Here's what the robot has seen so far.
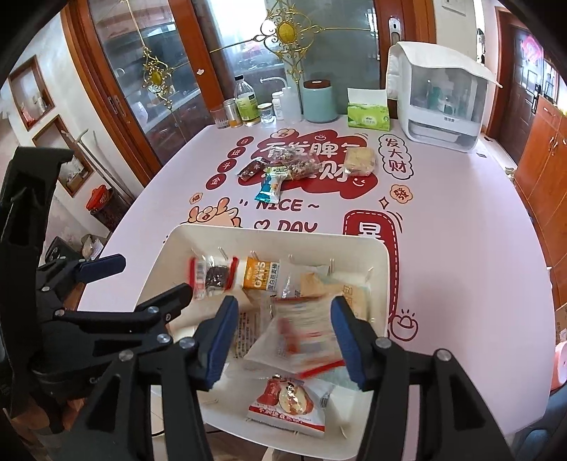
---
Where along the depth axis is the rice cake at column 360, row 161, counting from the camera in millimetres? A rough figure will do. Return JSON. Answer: {"estimate_mm": 418}
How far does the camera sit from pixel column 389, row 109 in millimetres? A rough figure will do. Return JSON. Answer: {"estimate_mm": 541}
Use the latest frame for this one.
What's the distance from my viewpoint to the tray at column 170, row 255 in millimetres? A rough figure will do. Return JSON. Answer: {"estimate_mm": 307}
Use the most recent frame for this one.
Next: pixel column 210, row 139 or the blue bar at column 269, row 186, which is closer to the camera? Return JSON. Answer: {"estimate": "blue bar at column 269, row 186"}
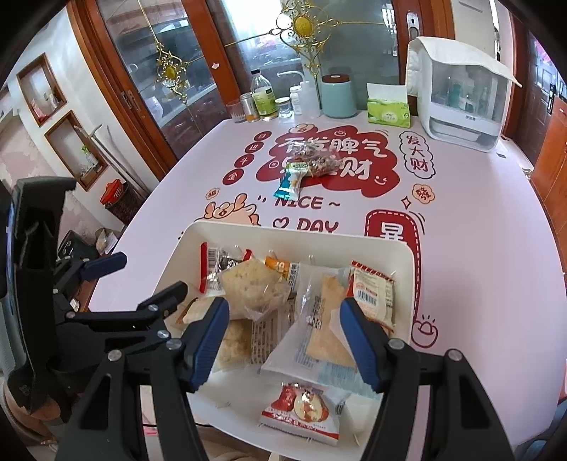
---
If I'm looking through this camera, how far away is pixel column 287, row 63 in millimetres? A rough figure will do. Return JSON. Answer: {"estimate_mm": 552}
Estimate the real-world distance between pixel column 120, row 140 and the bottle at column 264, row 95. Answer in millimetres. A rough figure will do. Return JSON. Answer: {"estimate_mm": 1189}
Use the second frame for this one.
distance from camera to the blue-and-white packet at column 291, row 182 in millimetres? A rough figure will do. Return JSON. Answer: {"estimate_mm": 408}
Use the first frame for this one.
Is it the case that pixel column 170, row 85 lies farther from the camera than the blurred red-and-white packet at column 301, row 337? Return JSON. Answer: {"estimate": true}
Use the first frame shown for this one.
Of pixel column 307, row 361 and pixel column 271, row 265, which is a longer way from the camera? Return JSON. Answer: {"estimate": "pixel column 271, row 265"}
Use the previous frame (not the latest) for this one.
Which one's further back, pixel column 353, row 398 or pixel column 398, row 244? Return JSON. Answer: {"estimate": "pixel column 398, row 244"}
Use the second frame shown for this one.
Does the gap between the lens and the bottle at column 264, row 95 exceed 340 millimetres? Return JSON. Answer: {"estimate": true}
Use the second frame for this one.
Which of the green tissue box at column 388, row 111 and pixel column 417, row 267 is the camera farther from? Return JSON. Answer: {"estimate": "green tissue box at column 388, row 111"}
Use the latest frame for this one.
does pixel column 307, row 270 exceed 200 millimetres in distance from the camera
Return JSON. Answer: {"estimate": true}
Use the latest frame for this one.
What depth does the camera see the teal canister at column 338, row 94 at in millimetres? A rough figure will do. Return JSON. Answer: {"estimate_mm": 510}
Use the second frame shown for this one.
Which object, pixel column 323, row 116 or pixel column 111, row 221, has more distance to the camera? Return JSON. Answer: {"estimate": "pixel column 111, row 221"}
